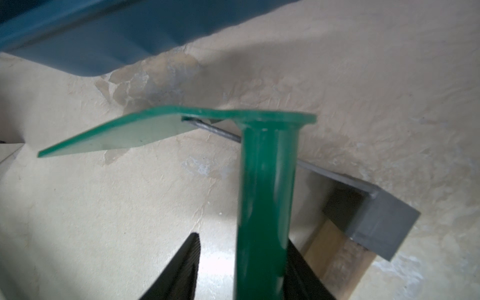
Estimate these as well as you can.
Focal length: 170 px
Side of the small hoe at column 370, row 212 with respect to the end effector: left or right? right
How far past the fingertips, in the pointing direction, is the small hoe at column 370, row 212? 5 mm
